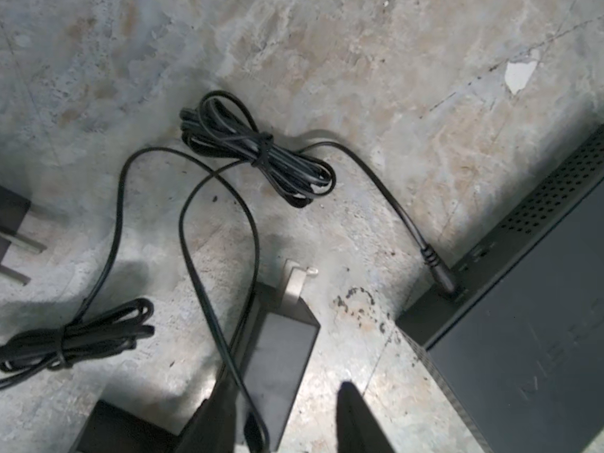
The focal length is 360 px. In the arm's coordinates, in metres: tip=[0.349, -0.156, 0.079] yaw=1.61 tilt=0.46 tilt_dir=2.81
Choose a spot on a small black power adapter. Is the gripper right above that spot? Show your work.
Small black power adapter: pixel (279, 356)
Spot straight below the gripper: (262, 334)
Error right in the image ≈ 0.007 m
Error up in the image ≈ -0.008 m
Image right, in the arm's axes = (cos(yaw), sin(yaw)) = (cos(1.61), sin(1.61)) = (-0.039, 0.999)
Image up, in the arm's axes = (-sin(yaw), cos(yaw)) = (-0.999, -0.039)
Move = error right × image right + error up × image up = 0.007 × (-0.039, 0.999) + (-0.008) × (-0.999, -0.039) = (0.008, 0.007) m
Target = tip + move = (0.349, -0.156) + (0.008, 0.007) = (0.357, -0.149) m
Length of the move = √(0.008² + 0.007²) = 0.011 m
Lined up (within 0.02 m)? 0.011 < 0.02, so yes
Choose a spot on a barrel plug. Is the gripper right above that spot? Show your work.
Barrel plug: pixel (441, 280)
Spot straight below the gripper: (262, 334)
Error right in the image ≈ 0.086 m
Error up in the image ≈ 0.010 m
Image right, in the arm's axes = (cos(yaw), sin(yaw)) = (cos(1.61), sin(1.61)) = (-0.039, 0.999)
Image up, in the arm's axes = (-sin(yaw), cos(yaw)) = (-0.999, -0.039)
Move = error right × image right + error up × image up = 0.086 × (-0.039, 0.999) + 0.010 × (-0.999, -0.039) = (-0.013, 0.086) m
Target = tip + move = (0.349, -0.156) + (-0.013, 0.086) = (0.336, -0.070) m
Length of the move = √((-0.013)² + 0.086²) = 0.087 m
Lined up (within 0.02 m)? 0.087 ≥ 0.02, so no
